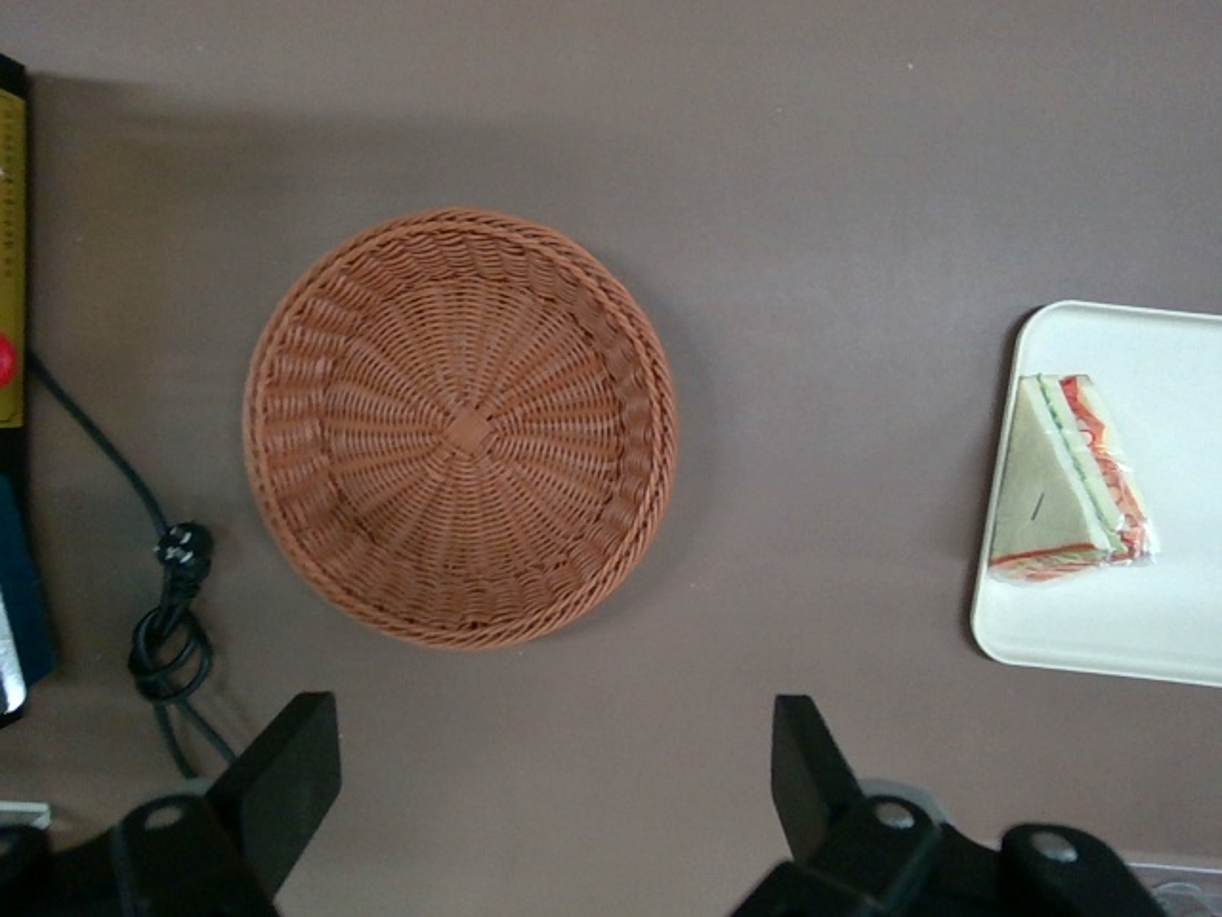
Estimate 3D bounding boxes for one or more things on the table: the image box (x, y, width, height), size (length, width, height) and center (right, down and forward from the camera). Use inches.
1. brown wicker basket: [244, 210, 432, 438]; [11.1, 11.1, 2.3]; [-3.9, -0.7, 20.5] in

